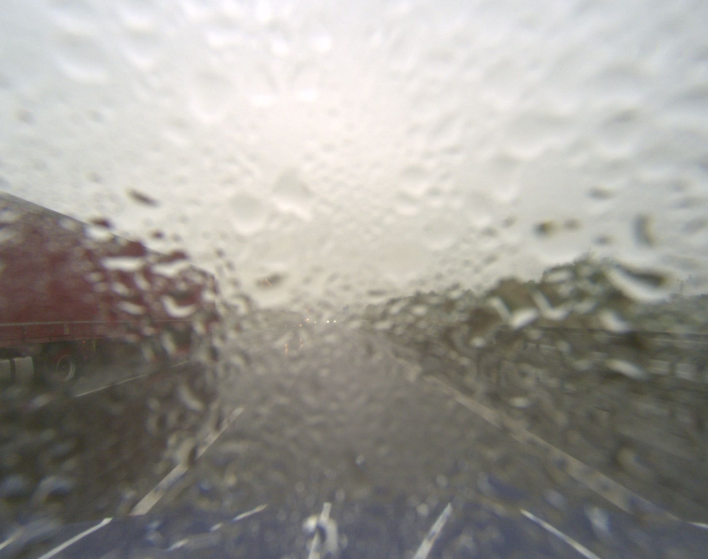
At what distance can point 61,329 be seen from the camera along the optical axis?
764 cm

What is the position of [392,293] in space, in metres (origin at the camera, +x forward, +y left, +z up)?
(3.21, -0.31, -0.13)

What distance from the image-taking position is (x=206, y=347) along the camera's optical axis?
17.3 meters

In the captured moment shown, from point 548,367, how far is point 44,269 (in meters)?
10.3

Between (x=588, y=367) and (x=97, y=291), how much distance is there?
13.9 m

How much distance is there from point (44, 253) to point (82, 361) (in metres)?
2.68

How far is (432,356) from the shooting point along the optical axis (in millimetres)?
16282

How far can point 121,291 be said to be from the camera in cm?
1010

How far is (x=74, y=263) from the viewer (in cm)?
838

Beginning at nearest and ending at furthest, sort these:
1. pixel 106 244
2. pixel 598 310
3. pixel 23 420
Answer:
1. pixel 23 420
2. pixel 106 244
3. pixel 598 310

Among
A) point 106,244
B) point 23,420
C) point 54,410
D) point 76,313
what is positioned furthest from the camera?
point 106,244

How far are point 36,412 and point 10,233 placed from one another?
11.2ft

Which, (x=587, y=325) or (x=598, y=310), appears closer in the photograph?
(x=587, y=325)

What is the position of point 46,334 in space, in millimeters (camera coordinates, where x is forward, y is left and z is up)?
(7171, 6480, -1163)

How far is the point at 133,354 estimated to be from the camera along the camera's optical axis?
34.1 feet

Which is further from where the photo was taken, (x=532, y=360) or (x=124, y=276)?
(x=124, y=276)

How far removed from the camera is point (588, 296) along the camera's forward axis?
60156 mm

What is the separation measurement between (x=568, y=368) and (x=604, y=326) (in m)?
43.6

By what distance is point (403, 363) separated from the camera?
12281 millimetres

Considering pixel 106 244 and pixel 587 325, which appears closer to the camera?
pixel 106 244

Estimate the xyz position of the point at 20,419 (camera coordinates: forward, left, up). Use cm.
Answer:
(577, 585, -244)

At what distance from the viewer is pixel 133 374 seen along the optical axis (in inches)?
394

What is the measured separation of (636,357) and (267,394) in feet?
20.8
